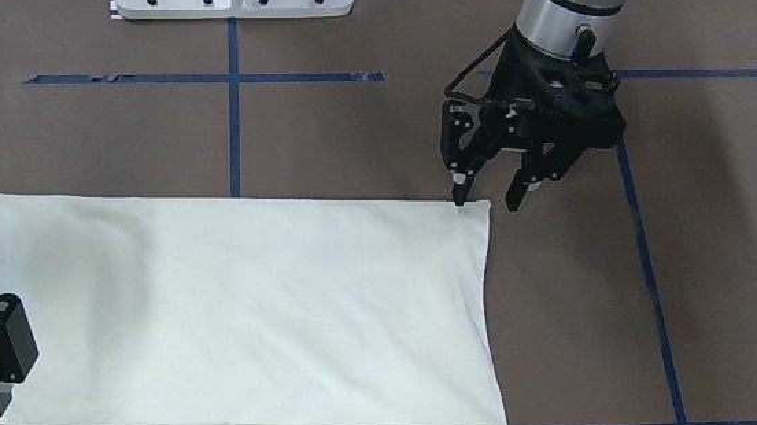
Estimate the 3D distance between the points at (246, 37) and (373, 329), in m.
0.372
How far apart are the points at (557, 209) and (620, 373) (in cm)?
18.3
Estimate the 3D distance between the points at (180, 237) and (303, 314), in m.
0.139
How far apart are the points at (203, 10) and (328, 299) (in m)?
0.371
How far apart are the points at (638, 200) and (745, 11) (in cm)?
30.1
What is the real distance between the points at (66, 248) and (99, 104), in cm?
18.6
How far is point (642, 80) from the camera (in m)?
1.019
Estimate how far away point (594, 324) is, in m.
0.890
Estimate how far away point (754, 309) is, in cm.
91.5
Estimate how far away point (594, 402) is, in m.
0.857
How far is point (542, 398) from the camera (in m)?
0.858
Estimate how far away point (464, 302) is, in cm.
87.3
